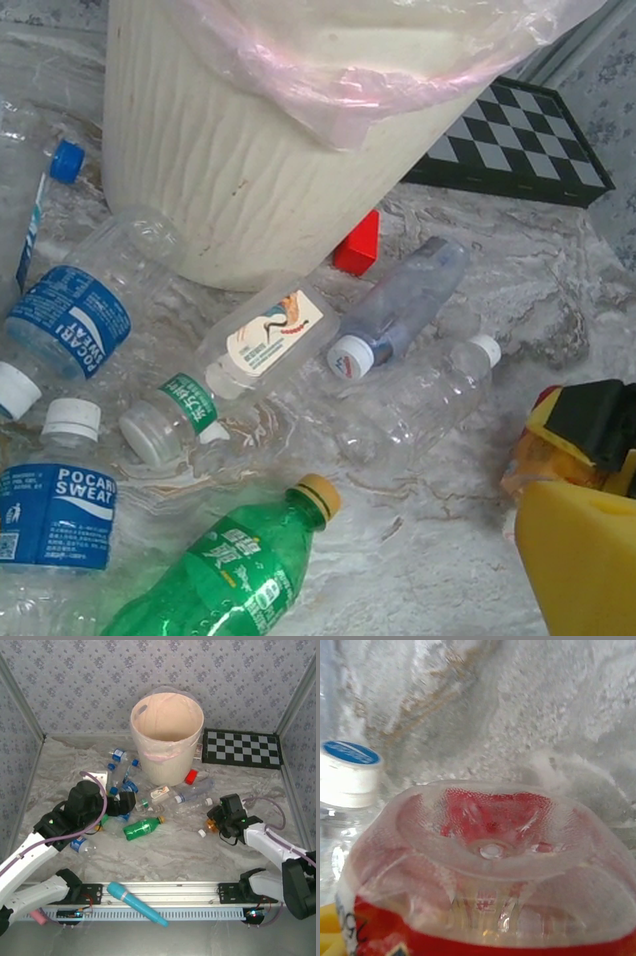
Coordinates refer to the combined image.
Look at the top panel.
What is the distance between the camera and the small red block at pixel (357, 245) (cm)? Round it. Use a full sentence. The small red block at pixel (357, 245) is at a depth of 46 centimetres.
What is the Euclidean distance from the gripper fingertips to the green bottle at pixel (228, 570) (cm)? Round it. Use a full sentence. The green bottle at pixel (228, 570) sits 20 centimetres from the gripper's fingertips.
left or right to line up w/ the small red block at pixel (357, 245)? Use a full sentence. In the photo, the small red block at pixel (357, 245) is found to the right of the gripper.
